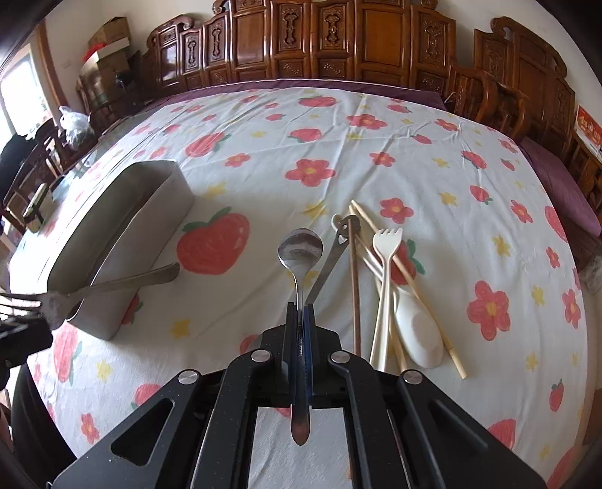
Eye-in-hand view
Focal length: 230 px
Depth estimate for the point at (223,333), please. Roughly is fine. Looking through the camera, the point at (223,333) is about 0.16 meters away.
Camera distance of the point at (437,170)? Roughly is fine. The range from the camera to the point at (437,170) is 0.25 meters.
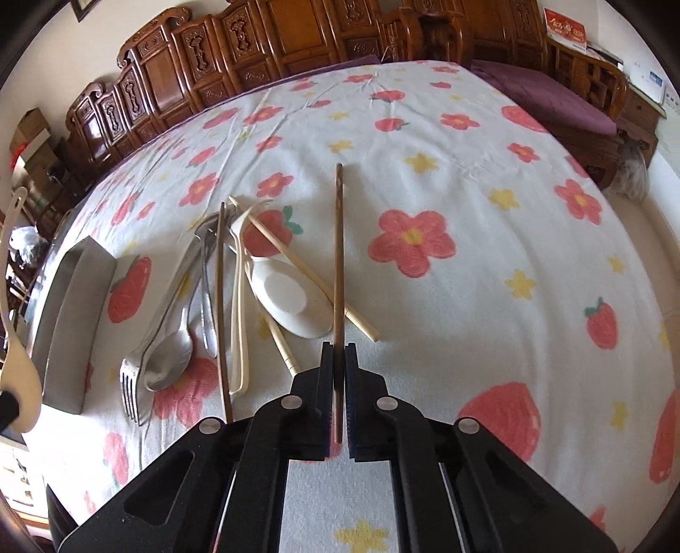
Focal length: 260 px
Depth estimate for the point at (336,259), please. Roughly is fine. Looking through the camera, the point at (336,259) is about 0.16 meters away.
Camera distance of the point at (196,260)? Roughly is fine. The range from the camera to the point at (196,260) is 0.20 meters.
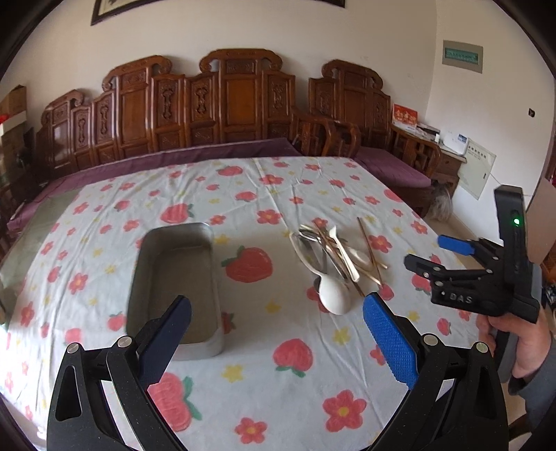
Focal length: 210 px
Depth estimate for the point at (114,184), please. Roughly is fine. Looking through the camera, the point at (114,184) is about 0.56 meters away.
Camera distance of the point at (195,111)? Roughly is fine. The range from the camera to the point at (195,111) is 1.07 meters.
